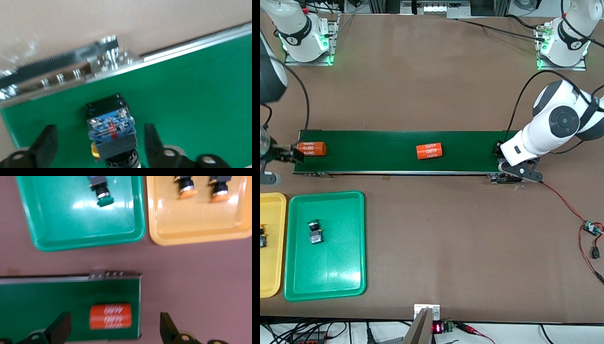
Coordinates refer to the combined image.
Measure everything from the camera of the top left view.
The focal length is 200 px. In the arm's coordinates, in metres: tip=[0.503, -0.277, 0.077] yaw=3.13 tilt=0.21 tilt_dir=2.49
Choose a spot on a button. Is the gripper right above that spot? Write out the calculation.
Button: at (112, 129)
Spot straight below the gripper: (100, 132)
Gap right in the picture ~ 0.009 m
Gap up in the picture ~ 0.004 m
Picture right, in the arm's axes = (cos(yaw), sin(yaw)) = (cos(3.13), sin(3.13)) = (-1.000, 0.012)
Picture up, in the arm's axes = (-sin(yaw), cos(yaw)) = (-0.012, -1.000)
Move = gap right * picture right + gap up * picture up = 0.009 * (-1.000, 0.012) + 0.004 * (-0.012, -1.000) = (-0.009, -0.004) m
Goal = tip + move = (0.503, -0.277) + (-0.009, -0.004) = (0.494, -0.281) m
Length of the move = sqrt((-0.009)**2 + (-0.004)**2) = 0.010 m
Lined up (within 0.02 m)? 0.010 < 0.02, so yes
